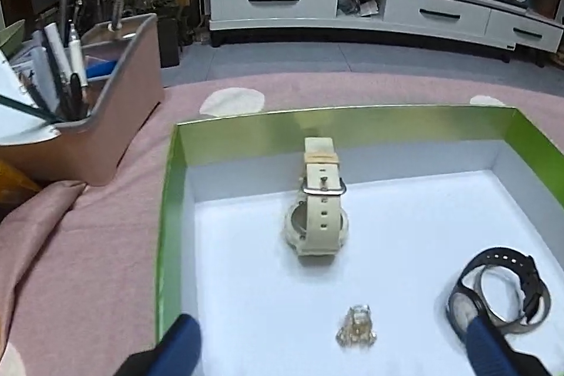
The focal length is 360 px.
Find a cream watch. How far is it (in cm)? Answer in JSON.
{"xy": [317, 222], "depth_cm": 20.0}
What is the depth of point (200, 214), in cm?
25.5
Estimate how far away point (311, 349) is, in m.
0.194
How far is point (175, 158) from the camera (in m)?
0.199
